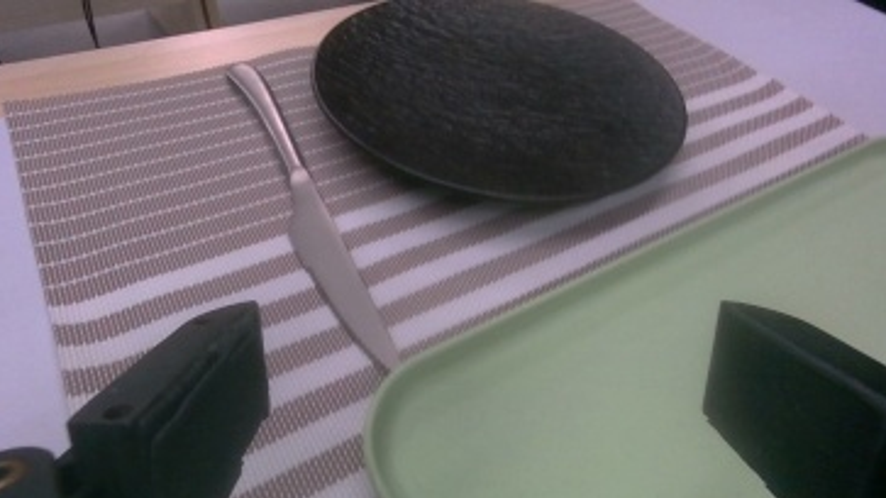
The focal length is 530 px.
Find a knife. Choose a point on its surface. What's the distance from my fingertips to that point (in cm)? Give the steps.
Where the fingertips would meet: pixel (479, 328), depth ≈ 11.4 cm
Knife: pixel (320, 233), depth ≈ 23.7 cm
Forward = object depth − fingertip depth = 23.7 − 11.4 = 12.3 cm
Right of the fingertips ≈ -6.0 cm
Down from the fingertips ≈ -3.4 cm
Total distance = √(forward² + right² + down²) = √(12.3² + (-6.0)² + (-3.4)²) = 14.1 cm
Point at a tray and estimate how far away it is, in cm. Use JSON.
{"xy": [677, 404], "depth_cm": 19.9}
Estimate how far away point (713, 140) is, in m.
0.314
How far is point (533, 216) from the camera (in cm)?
25.9
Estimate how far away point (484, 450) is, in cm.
18.1
